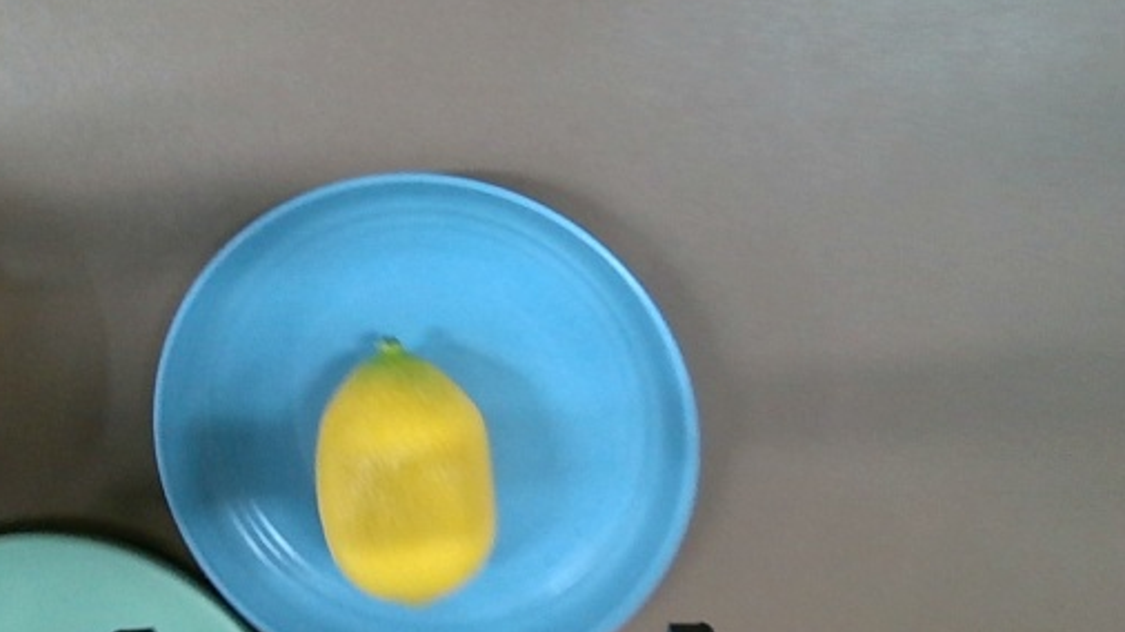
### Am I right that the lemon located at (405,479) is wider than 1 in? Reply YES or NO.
YES

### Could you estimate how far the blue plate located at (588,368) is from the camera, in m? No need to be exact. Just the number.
0.31

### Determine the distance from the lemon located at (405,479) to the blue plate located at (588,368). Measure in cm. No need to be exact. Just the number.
8

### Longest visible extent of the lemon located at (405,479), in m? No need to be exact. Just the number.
0.09

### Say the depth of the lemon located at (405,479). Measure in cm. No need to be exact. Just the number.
28

